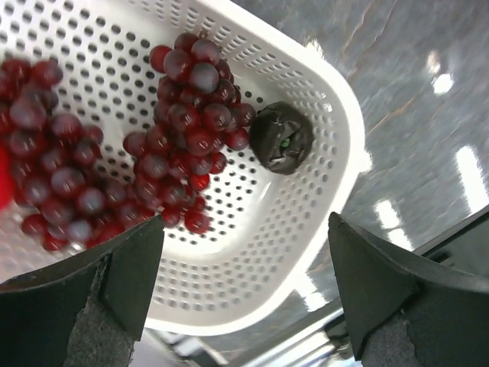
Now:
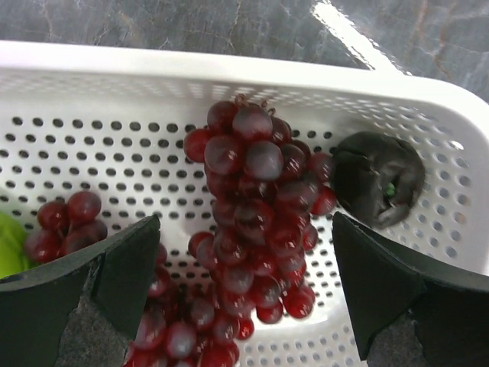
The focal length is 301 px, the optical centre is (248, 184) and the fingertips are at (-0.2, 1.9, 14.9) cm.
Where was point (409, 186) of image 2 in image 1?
[300, 146]
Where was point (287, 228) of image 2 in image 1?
[205, 134]
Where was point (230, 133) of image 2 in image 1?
[188, 52]
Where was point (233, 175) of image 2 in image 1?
[179, 86]
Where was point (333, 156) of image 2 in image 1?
[257, 114]
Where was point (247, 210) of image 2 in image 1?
[180, 108]
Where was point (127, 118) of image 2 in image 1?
[112, 19]
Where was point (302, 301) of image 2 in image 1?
[199, 219]
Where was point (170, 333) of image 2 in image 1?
[85, 191]
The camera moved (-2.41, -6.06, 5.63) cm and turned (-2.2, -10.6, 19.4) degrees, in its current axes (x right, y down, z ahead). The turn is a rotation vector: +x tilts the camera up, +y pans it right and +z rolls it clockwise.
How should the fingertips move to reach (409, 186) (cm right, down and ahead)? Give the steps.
Match in image 1: (300, 146)
Lens distortion: small
With the camera's turn undone = (300, 146) rotated by (2.2, 10.6, -19.4) degrees = (341, 107)
Parallax in y = 107 - 186 = -79 px
Pixels from centre = 107 - 184 = -77 px
Depth = (focal length * move down - pixels from centre * move ahead) / parallax = (301 * (-6.06) - (-77) * 5.63) / (-79) = (-1824.06 - (-433.51)) / (-79) = -1390.55 / (-79) = 17.6 cm
Right of the camera = (x - centre x) * depth / focal length = (409 - 248) * 17.6 / 301 = 9.4 cm
Down from the camera = (y - centre y) * depth / focal length = (186 - 184) * 17.6 / 301 = 0.1 cm
From the fingertips = (right, down, depth) - fingertips = (9.4, 0.1, 17.6) - (-0.2, 1.9, 14.9) = (9.6, -1.8, 2.7) cm
Between the fingers? no
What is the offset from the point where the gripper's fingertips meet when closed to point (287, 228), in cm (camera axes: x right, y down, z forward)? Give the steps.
Match in image 1: (205, 134)
Lens distortion: small
With the camera's turn undone = (205, 134) rotated by (2.2, 10.6, -19.4) degrees = (244, 131)
Parallax in y = 131 - 228 = -97 px
Pixels from centre = 131 - 184 = -53 px
Depth = (focal length * move down - pixels from centre * move ahead) / parallax = (301 * (-6.06) - (-53) * 5.63) / (-97) = (-1824.06 - (-298.39)) / (-97) = -1525.67 / (-97) = 15.7 cm
Right of the camera = (x - centre x) * depth / focal length = (287 - 248) * 15.7 / 301 = 2.0 cm
Down from the camera = (y - centre y) * depth / focal length = (228 - 184) * 15.7 / 301 = 2.3 cm
From the fingertips = (right, down, depth) - fingertips = (2.0, 2.3, 15.7) - (-0.2, 1.9, 14.9) = (2.2, 0.4, 0.8) cm
Between the fingers? maybe
